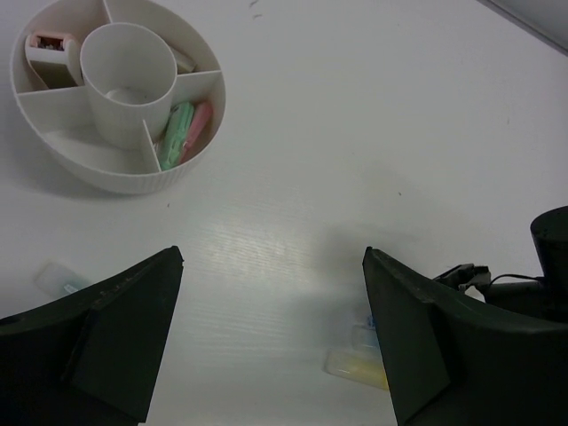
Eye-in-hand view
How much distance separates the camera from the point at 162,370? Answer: About 31.6 cm
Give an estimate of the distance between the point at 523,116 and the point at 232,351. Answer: About 61.6 cm
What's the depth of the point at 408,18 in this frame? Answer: About 52.9 cm
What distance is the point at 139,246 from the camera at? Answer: About 32.7 cm
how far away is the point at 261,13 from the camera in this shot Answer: About 42.4 cm
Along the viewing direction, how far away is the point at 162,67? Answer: About 25.8 cm
